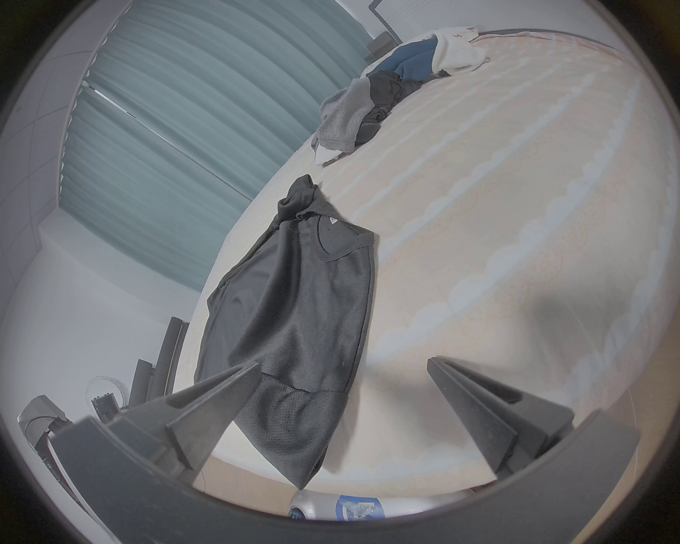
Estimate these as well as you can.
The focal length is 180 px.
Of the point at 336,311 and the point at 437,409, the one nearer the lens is the point at 437,409.
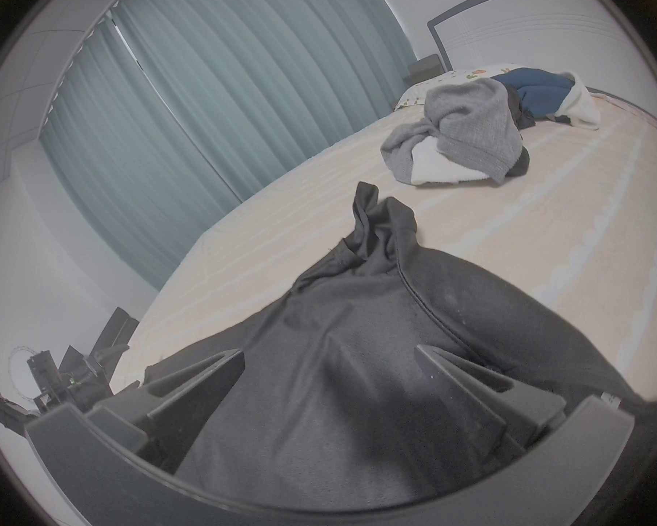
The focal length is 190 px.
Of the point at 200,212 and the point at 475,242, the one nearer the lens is the point at 475,242.
